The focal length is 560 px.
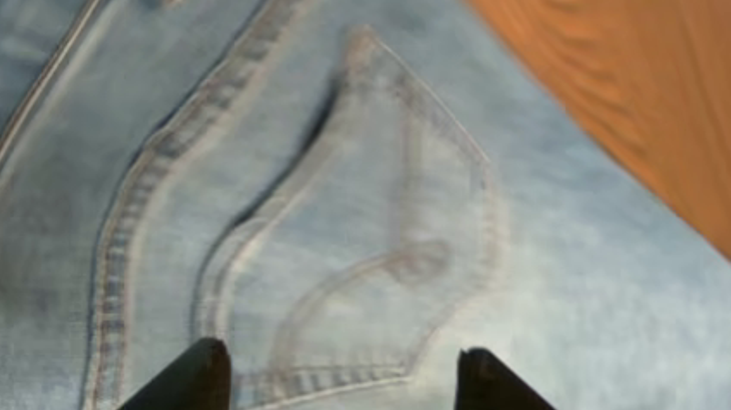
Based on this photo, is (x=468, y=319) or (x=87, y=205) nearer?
(x=87, y=205)

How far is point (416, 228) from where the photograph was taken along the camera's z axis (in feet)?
0.806

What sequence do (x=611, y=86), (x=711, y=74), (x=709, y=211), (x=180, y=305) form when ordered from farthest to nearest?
(x=709, y=211)
(x=711, y=74)
(x=611, y=86)
(x=180, y=305)

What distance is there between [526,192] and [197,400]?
25.9cm

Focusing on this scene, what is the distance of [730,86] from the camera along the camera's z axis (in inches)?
18.65

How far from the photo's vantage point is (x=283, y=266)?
20.7 centimetres

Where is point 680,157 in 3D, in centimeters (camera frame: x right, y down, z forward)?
(24.7, -3.8, 44.5)

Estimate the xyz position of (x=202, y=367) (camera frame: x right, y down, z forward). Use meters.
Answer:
(-0.024, 0.024, 0.082)

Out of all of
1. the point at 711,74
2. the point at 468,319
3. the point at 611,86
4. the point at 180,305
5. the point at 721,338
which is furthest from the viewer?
the point at 721,338

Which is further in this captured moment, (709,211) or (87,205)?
(709,211)

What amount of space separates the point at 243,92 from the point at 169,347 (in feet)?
0.280

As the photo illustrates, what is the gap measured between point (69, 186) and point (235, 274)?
0.218 feet

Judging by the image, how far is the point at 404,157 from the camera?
0.225 m

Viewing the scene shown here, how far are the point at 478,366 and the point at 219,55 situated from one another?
0.360ft

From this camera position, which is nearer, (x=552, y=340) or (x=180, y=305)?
(x=180, y=305)

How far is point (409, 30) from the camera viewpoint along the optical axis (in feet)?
0.654

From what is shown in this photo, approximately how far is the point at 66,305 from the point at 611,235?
13.71 inches

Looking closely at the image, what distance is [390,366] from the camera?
0.264 metres

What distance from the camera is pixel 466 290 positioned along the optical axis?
29.3cm

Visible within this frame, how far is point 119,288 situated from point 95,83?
0.062 m

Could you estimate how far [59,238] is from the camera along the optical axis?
5.79 inches

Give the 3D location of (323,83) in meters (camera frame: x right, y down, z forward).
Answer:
(-0.014, -0.040, 0.183)

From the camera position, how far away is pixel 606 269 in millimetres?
404
